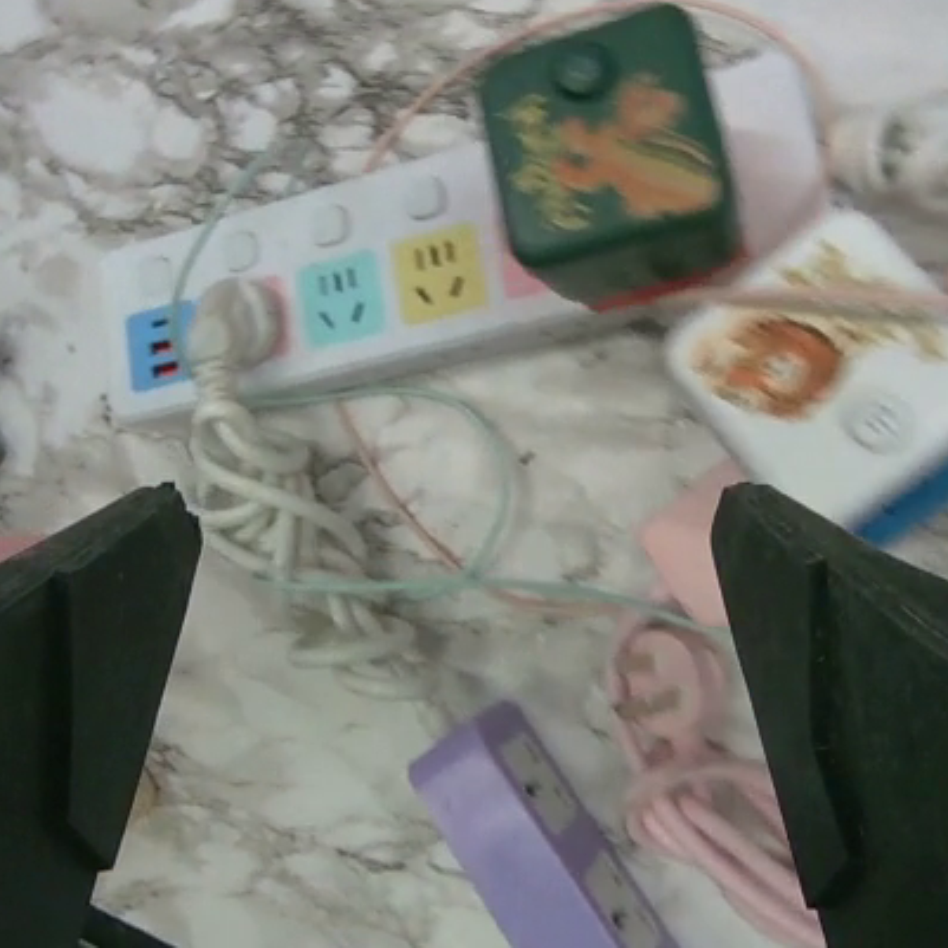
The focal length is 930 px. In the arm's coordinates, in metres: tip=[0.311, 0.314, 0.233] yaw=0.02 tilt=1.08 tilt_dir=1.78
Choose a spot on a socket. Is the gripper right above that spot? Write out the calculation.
Socket: at (556, 887)
Spot straight below the gripper: (652, 530)
Error right in the image ≈ -0.033 m
Error up in the image ≈ -0.114 m
Image right, in the arm's axes = (cos(yaw), sin(yaw)) = (cos(0.02), sin(0.02)) = (1.000, 0.020)
Image up, in the arm's axes = (-sin(yaw), cos(yaw)) = (-0.020, 1.000)
Move = error right × image right + error up × image up = -0.033 × (1.000, 0.020) + (-0.114) × (-0.020, 1.000) = (-0.031, -0.115) m
Target = tip + move = (0.311, 0.314) + (-0.031, -0.115) = (0.280, 0.199) m
Length of the move = √((-0.031)² + (-0.115)²) = 0.119 m
Lined up (within 0.02 m)? 0.119 ≥ 0.02, so no
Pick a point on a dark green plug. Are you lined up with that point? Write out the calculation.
Dark green plug: at (604, 126)
Spot straight below the gripper: (652, 530)
Error right in the image ≈ 0.013 m (measured in the arm's xy plane; from this camera angle, the point appears left of the landing spot)
Error up in the image ≈ 0.093 m
Image right, in the arm's axes = (cos(yaw), sin(yaw)) = (cos(0.02), sin(0.02)) = (1.000, 0.020)
Image up, in the arm's axes = (-sin(yaw), cos(yaw)) = (-0.020, 1.000)
Move = error right × image right + error up × image up = 0.013 × (1.000, 0.020) + 0.093 × (-0.020, 1.000) = (0.011, 0.093) m
Target = tip + move = (0.311, 0.314) + (0.011, 0.093) = (0.322, 0.407) m
Length of the move = √(0.011² + 0.093²) = 0.094 m
Lined up (within 0.02 m)? 0.094 ≥ 0.02, so no
